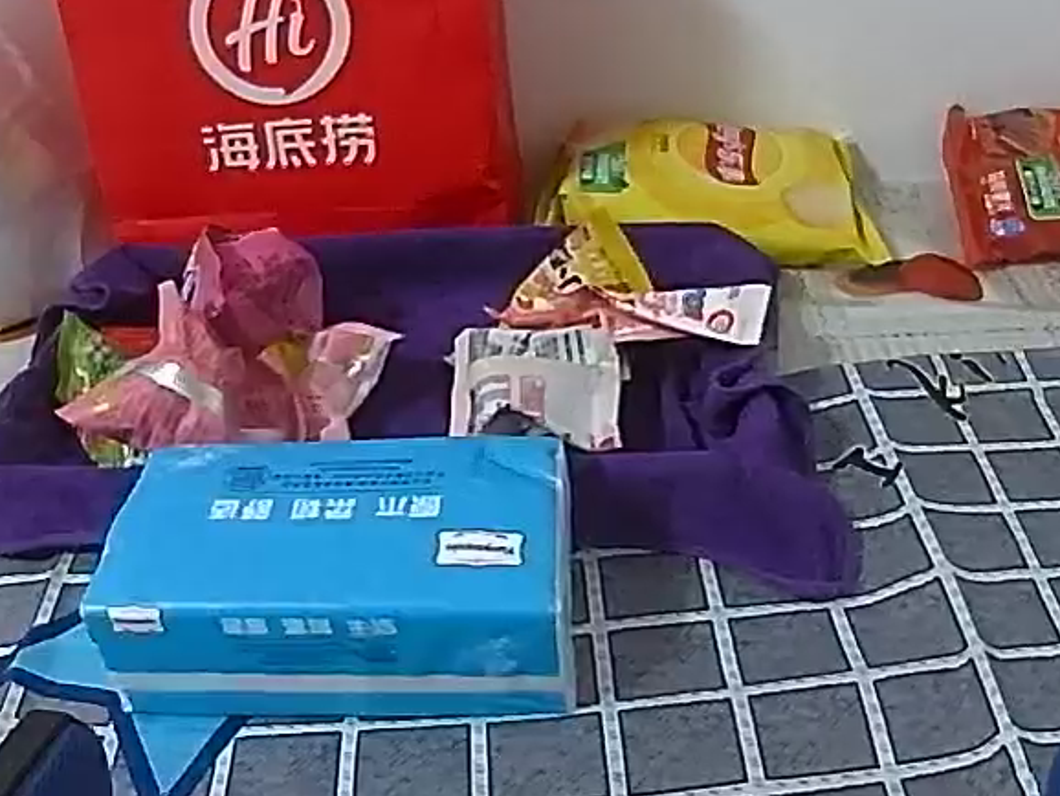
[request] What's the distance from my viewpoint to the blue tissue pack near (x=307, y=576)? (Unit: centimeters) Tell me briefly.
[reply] In camera coordinates, the blue tissue pack near (x=307, y=576) has a depth of 33.9 cm.
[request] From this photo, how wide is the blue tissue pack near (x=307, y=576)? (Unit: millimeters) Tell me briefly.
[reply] Edge to edge, the blue tissue pack near (x=307, y=576) spans 93 mm.
